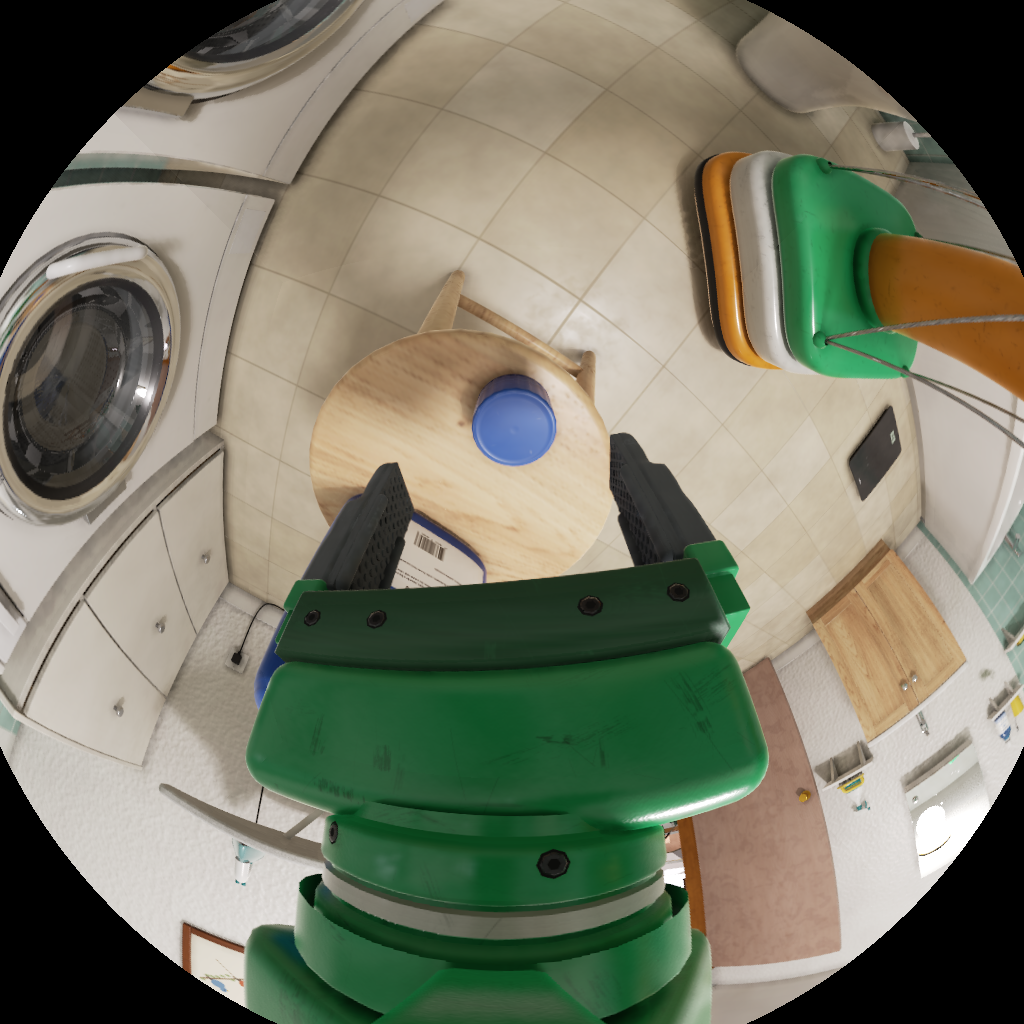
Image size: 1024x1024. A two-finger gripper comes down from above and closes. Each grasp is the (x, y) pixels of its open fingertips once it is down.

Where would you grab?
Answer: [[462, 413], [566, 412]]

